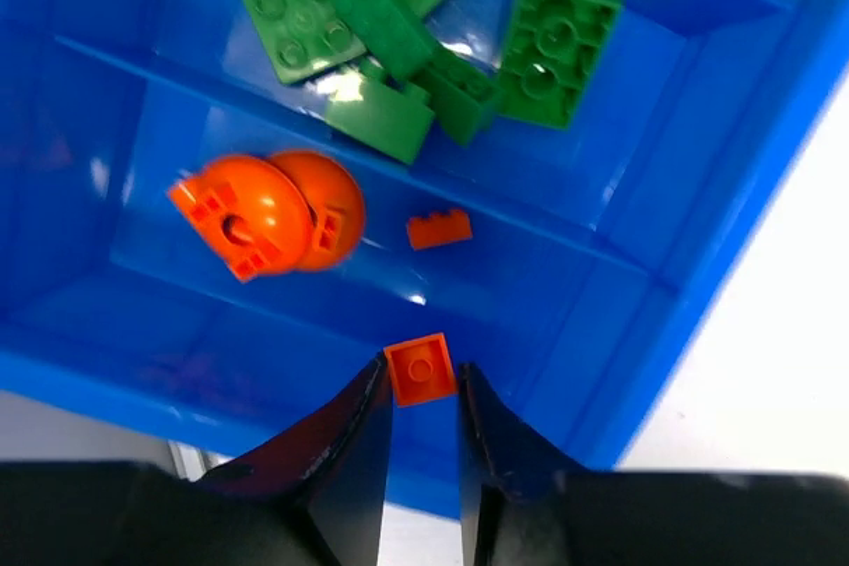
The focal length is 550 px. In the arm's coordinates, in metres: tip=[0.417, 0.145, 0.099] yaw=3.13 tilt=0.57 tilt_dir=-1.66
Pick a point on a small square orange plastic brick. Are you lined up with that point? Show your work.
Small square orange plastic brick: at (417, 369)
Going straight down, the gripper lands at: (423, 370)
Error right in the image ≈ -0.002 m
Error up in the image ≈ 0.002 m
Image right, in the arm's axes = (cos(yaw), sin(yaw)) = (cos(3.13), sin(3.13)) = (-1.000, 0.012)
Image up, in the arm's axes = (-sin(yaw), cos(yaw)) = (-0.012, -1.000)
Move = error right * image right + error up * image up = -0.002 * (-1.000, 0.012) + 0.002 * (-0.012, -1.000) = (0.002, -0.002) m
Target = tip + move = (0.417, 0.145) + (0.002, -0.002) = (0.419, 0.143) m
Length of the move = sqrt(0.002^2 + (-0.002)^2) = 0.003 m
Lined up (within 0.02 m)? 0.003 < 0.02, so yes
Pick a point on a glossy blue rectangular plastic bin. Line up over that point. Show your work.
Glossy blue rectangular plastic bin: at (728, 150)
Going straight down, the gripper lands at: (423, 370)
Error right in the image ≈ 0.086 m
Error up in the image ≈ 0.059 m
Image right, in the arm's axes = (cos(yaw), sin(yaw)) = (cos(3.13), sin(3.13)) = (-1.000, 0.012)
Image up, in the arm's axes = (-sin(yaw), cos(yaw)) = (-0.012, -1.000)
Move = error right * image right + error up * image up = 0.086 * (-1.000, 0.012) + 0.059 * (-0.012, -1.000) = (-0.087, -0.058) m
Target = tip + move = (0.417, 0.145) + (-0.087, -0.058) = (0.330, 0.087) m
Length of the move = sqrt((-0.087)^2 + (-0.058)^2) = 0.105 m
Lined up already (within 0.02 m)? 0.105 >= 0.02, so no
